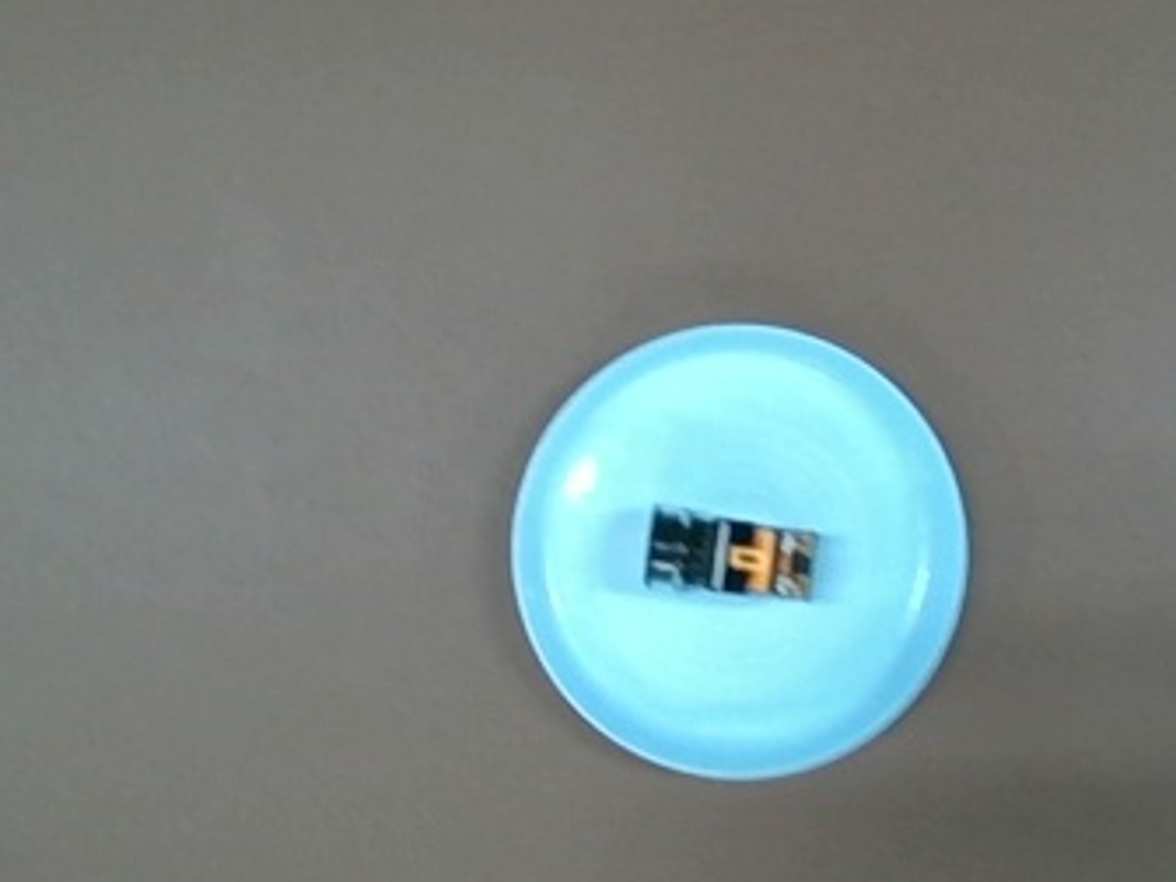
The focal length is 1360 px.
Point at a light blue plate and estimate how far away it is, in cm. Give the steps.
Position in the image: (726, 421)
Edges: (579, 390), (900, 711)
Span in the image = √((900 − 579)² + (711 − 390)²) = 454 px
True span ≈ 18.9 cm
Depth = focal length × true span ÷ span in the image = 1360 × 18.9 ÷ 454 = 56.6 cm
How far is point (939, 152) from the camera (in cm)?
58.3
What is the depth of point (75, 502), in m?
0.559
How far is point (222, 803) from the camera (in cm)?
56.1
